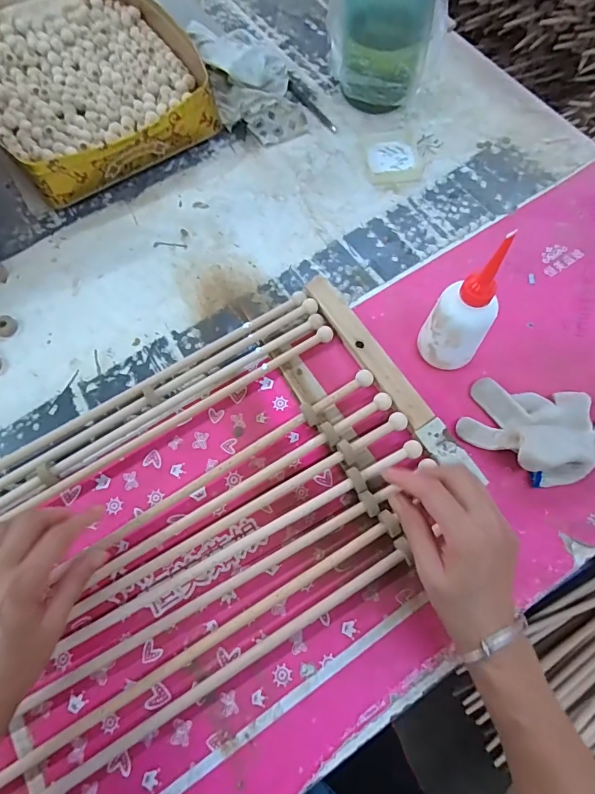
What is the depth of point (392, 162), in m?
0.598
